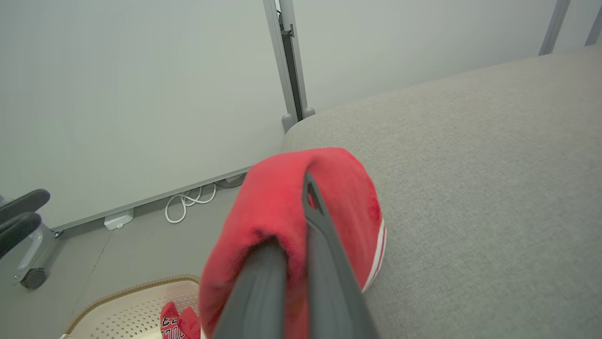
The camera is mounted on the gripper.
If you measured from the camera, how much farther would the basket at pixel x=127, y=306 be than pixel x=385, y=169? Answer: Relative to pixel x=385, y=169, the basket at pixel x=127, y=306 is further back by 6.5 inches.
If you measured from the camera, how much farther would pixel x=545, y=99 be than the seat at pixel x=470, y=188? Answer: Relative to the seat at pixel x=470, y=188, pixel x=545, y=99 is further back by 4.0 inches.
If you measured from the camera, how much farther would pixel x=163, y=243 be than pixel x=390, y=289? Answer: Relative to pixel x=390, y=289, pixel x=163, y=243 is further back by 21.3 inches.
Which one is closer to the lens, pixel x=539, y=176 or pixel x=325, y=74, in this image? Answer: Between pixel x=539, y=176 and pixel x=325, y=74, the one closer to the camera is pixel x=539, y=176.
